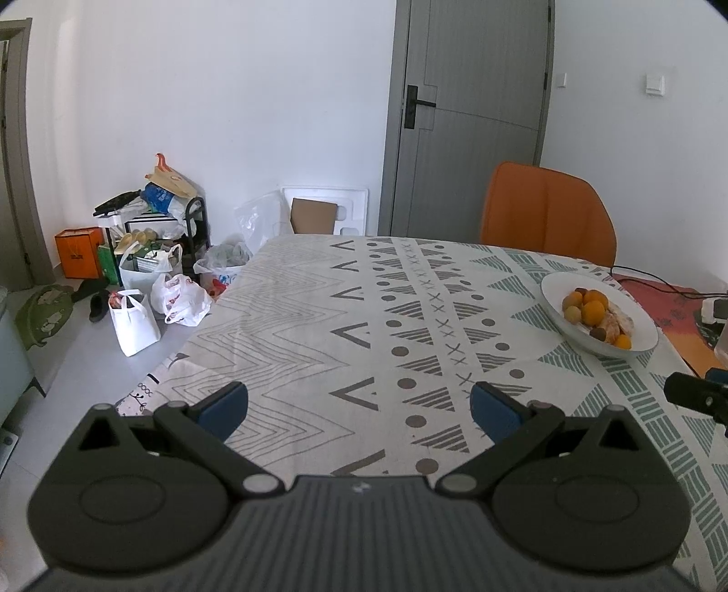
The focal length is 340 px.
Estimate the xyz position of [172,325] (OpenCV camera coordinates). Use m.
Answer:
(-0.958, 0.106, 1.528)

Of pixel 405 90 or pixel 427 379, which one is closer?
pixel 427 379

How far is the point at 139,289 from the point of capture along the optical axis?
146.4 cm

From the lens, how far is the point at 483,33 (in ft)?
4.155

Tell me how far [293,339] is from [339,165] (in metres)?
1.531

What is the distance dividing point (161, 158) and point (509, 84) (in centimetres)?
198.3

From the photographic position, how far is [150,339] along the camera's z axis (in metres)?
1.357

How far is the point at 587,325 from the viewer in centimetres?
41.4

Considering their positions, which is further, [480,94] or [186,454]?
[480,94]

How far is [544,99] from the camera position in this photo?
56.06 inches

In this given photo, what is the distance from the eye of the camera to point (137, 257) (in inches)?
58.36

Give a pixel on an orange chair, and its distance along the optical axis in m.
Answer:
(546, 214), 0.868 m

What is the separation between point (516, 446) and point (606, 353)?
0.381 m

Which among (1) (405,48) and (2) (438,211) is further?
(2) (438,211)

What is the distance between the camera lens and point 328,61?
4.540ft

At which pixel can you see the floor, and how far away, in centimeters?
(176, 336), 146.8 centimeters

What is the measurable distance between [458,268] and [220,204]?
1.650m

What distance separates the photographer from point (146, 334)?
1328 millimetres

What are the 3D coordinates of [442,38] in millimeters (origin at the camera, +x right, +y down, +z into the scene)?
(417, -1358, 1302)

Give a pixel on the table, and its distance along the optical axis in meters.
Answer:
(318, 328), 0.384 meters
